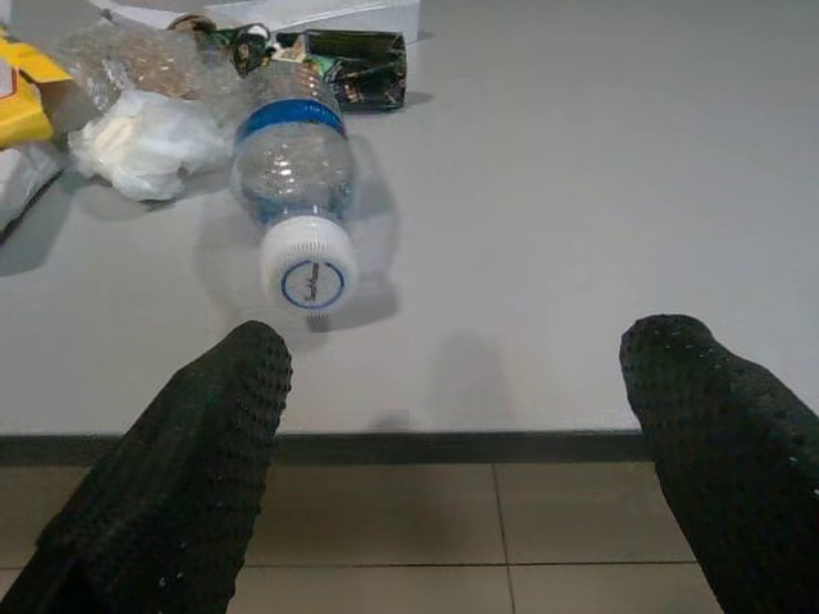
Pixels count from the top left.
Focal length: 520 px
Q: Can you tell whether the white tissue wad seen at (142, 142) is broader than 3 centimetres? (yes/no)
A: Yes.
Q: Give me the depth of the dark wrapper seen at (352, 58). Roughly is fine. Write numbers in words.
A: Thirty-one centimetres.
